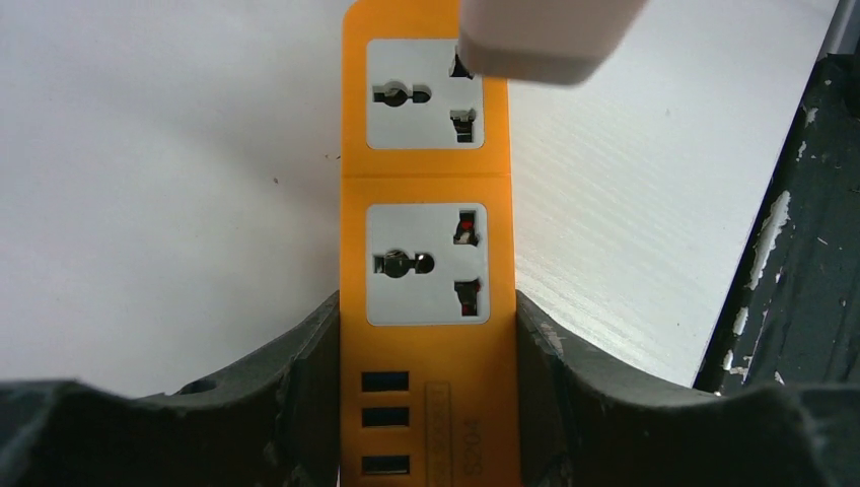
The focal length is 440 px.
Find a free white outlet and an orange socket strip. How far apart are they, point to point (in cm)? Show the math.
Free white outlet: at (428, 264), depth ~ 12.3 cm
Orange socket strip: at (431, 372), depth ~ 11.8 cm
Gap across the image ~ 2.9 cm
Depth gap = 12.3 - 11.8 = 0.5 cm
Straight-line distance = sqrt(gap across the image**2 + depth gap**2) = sqrt(2.9**2 + 0.5**2) = 2.9 cm
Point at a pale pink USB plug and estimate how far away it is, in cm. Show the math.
Pixel: (542, 41)
Edge pixels: (459, 42), (620, 42)
Size in the image = 620 - 459 = 161 px
Real size ~ 2.3 cm
Distance from the camera = focal length * real size / size in the image = 440 * 2.3 / 161 = 6.3 cm
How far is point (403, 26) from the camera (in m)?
0.128
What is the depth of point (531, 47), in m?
0.061
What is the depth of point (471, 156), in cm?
12.5
